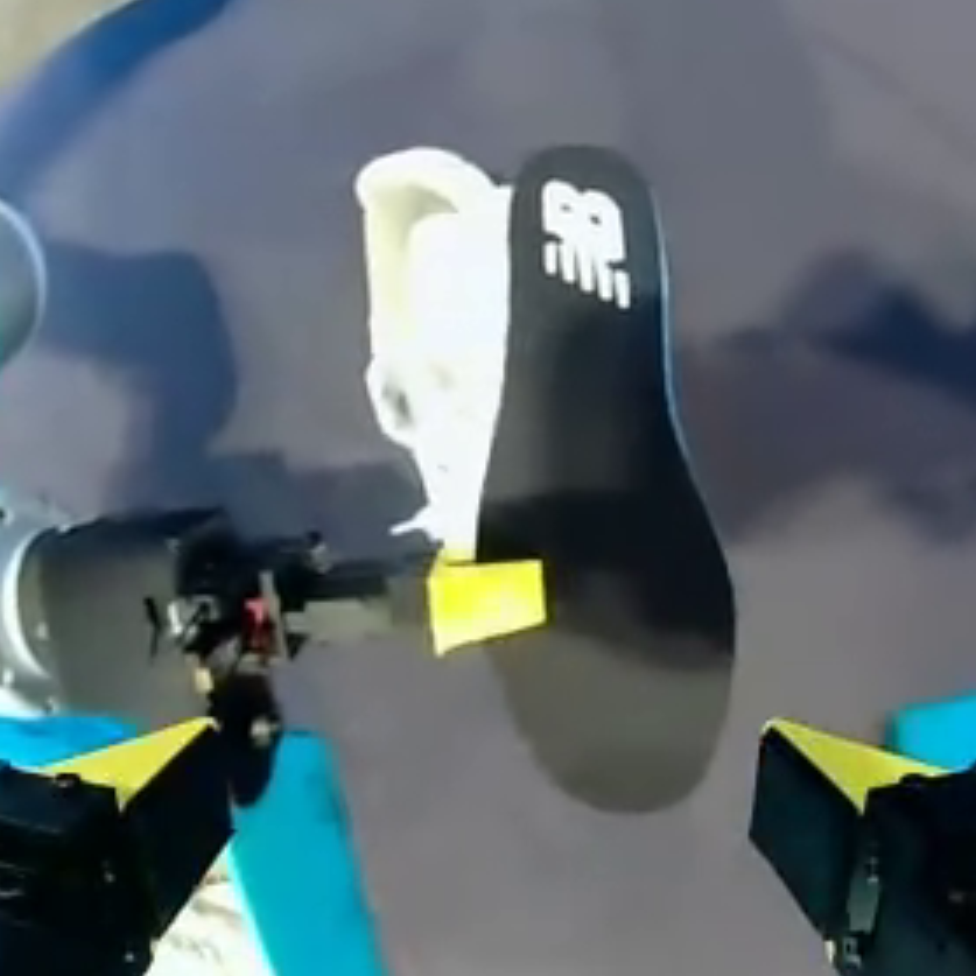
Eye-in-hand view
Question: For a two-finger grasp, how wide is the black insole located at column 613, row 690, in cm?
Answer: Around 6.9 centimetres

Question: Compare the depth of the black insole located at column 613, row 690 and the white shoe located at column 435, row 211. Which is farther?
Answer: The white shoe

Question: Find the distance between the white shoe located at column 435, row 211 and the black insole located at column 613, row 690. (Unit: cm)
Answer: Around 25.5 centimetres

